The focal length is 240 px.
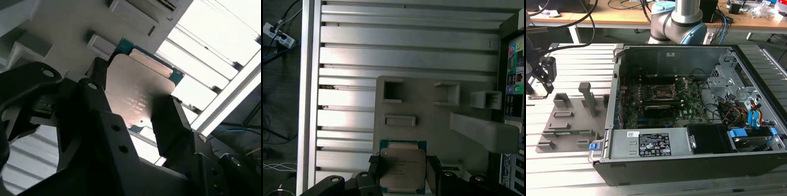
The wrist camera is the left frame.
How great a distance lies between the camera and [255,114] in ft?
4.402

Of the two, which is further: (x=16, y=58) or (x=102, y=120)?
(x=16, y=58)

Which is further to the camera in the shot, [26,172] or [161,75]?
[26,172]

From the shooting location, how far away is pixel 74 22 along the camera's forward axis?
0.890 feet

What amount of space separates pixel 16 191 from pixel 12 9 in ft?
1.086

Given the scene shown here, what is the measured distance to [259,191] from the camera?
98 mm

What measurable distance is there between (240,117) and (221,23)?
3.933 feet

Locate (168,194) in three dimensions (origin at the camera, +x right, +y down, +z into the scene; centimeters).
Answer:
(1.2, 3.1, 8.0)

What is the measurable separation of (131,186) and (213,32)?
0.890 ft

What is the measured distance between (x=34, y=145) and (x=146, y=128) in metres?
0.171

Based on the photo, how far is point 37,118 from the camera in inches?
3.92

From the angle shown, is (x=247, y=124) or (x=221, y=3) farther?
(x=247, y=124)

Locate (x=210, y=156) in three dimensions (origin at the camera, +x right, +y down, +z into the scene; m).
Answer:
(0.036, 0.026, 0.110)

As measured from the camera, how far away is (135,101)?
0.491 feet

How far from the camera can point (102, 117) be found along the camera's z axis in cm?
8.7

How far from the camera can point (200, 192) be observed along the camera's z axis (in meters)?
0.082

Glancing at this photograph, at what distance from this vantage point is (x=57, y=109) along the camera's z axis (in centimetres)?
10.6

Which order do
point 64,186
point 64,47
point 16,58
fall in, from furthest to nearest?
point 64,47, point 16,58, point 64,186

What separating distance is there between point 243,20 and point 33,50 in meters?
0.241

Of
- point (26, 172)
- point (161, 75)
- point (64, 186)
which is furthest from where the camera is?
point (26, 172)

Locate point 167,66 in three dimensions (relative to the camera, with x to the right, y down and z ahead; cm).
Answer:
(2.2, -1.8, 14.2)

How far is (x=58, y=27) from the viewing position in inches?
10.74
